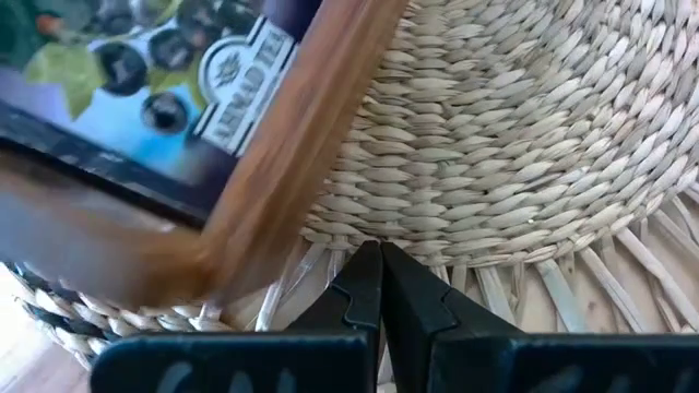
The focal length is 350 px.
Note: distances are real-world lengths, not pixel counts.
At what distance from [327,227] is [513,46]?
85 mm

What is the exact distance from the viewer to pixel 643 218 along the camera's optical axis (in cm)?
10.8

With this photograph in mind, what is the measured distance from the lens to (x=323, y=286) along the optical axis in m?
0.106

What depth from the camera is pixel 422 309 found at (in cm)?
6.7

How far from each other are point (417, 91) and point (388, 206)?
3.8 cm

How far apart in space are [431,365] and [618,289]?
0.080m

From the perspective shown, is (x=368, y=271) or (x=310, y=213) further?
(x=310, y=213)

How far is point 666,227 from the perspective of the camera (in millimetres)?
108

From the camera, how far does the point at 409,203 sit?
10.7 cm

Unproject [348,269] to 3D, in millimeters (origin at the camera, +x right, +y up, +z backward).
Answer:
(-1, -17, -84)

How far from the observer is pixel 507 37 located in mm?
116

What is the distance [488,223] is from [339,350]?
0.084m

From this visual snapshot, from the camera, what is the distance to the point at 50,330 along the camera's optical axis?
10.4 cm

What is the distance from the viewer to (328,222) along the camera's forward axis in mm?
107

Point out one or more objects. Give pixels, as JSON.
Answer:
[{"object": "blue label", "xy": [143, 81]}]

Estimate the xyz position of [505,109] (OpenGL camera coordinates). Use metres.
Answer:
(0.048, 0.029, -0.112)

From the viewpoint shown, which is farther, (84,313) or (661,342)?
(84,313)
